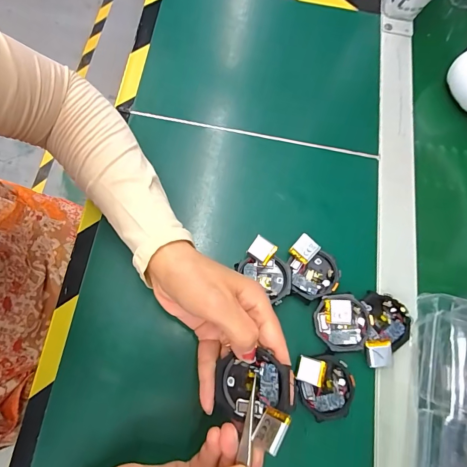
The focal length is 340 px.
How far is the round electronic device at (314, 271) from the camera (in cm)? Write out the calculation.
Edge pixels: (307, 234), (307, 302)
Real size ≈ 6.6 cm
Size in pixels = 302 − 234 = 68 px
Distance = focal length × real size / size in pixels = 340 × 6.6 / 68 = 33.0 cm
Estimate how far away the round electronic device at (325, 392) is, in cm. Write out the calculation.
Edge pixels: (324, 354), (324, 421)
Real size ≈ 5.9 cm
Size in pixels = 421 − 354 = 67 px
Distance = focal length × real size / size in pixels = 340 × 5.9 / 67 = 29.9 cm
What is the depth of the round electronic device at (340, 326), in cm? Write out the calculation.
Edge pixels: (340, 294), (340, 352)
Real size ≈ 5.4 cm
Size in pixels = 352 − 294 = 58 px
Distance = focal length × real size / size in pixels = 340 × 5.4 / 58 = 31.7 cm
